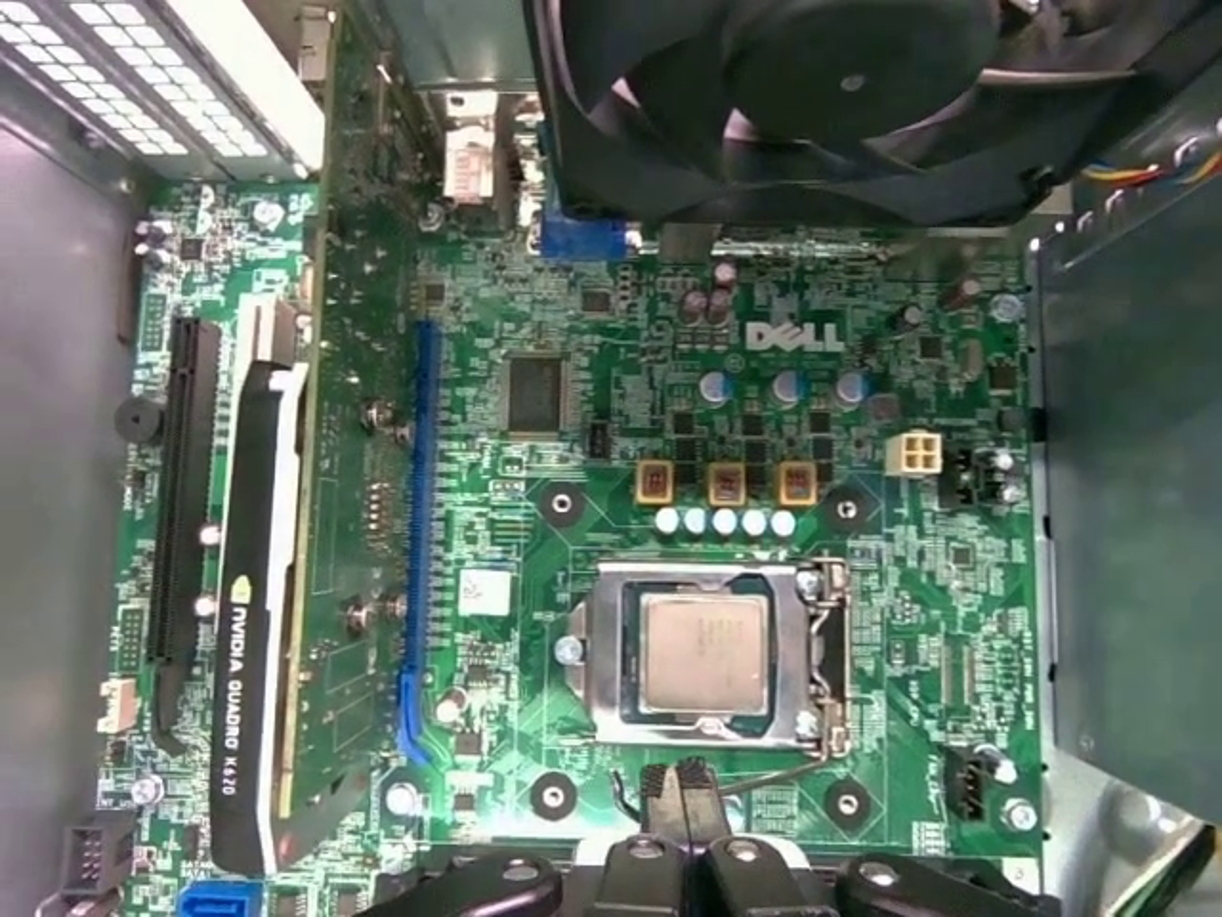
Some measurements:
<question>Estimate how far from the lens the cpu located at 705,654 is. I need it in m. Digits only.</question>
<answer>0.190</answer>
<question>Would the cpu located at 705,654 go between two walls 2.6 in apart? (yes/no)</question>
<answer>Yes</answer>
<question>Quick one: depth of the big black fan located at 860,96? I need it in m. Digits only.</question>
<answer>0.113</answer>
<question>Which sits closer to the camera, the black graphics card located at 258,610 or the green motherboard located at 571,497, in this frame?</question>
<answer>black graphics card</answer>
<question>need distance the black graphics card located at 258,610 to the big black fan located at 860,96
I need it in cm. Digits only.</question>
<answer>12.8</answer>
